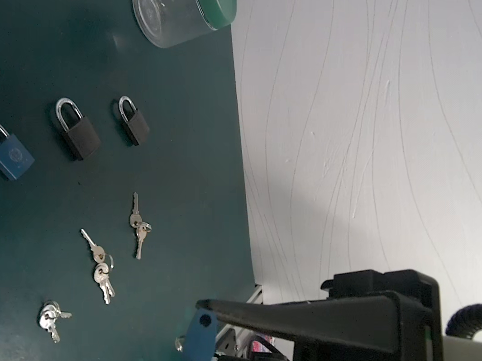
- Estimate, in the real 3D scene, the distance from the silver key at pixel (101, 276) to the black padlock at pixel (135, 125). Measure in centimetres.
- roughly 16.5 centimeters
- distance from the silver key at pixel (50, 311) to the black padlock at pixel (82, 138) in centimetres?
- roughly 14.8 centimeters
